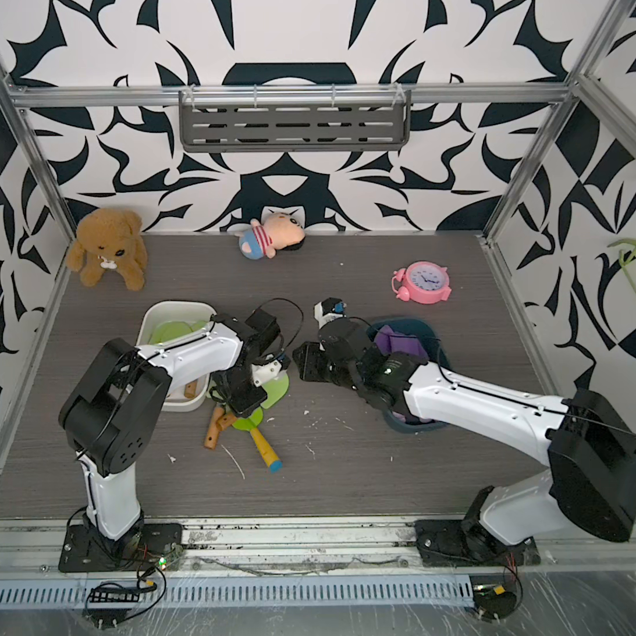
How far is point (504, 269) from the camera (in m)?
1.23
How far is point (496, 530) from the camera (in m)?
0.63
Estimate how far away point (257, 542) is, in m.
0.77
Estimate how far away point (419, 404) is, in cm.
58.0
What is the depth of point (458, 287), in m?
1.11
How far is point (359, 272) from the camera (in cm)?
114.7
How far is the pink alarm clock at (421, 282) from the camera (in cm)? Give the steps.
Endpoints: (421, 259), (421, 304)
Real size ≈ 11.1 cm
Size in pixels = 304 − 259 = 45 px
Focal length ≈ 440 px
Depth = focal length × real size ÷ size in pixels = 440 × 11.1 ÷ 45 = 108.5 cm
